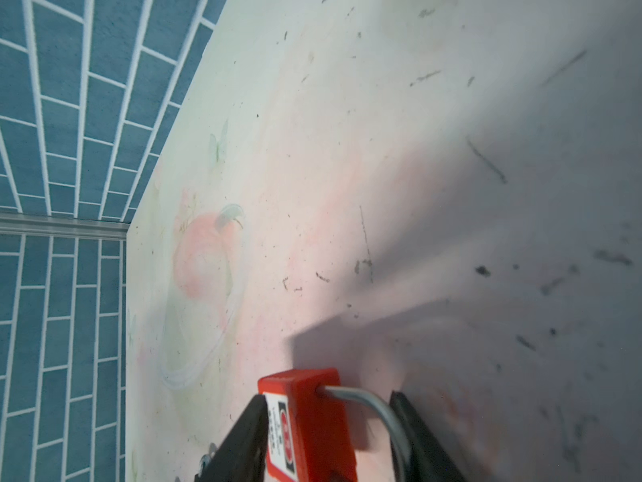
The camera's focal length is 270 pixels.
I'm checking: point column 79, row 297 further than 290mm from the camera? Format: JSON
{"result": true}

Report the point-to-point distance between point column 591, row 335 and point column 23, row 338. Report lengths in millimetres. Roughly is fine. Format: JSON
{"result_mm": 803}

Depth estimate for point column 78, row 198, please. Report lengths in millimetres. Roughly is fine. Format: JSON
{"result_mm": 548}

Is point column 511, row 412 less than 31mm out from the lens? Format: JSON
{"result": false}

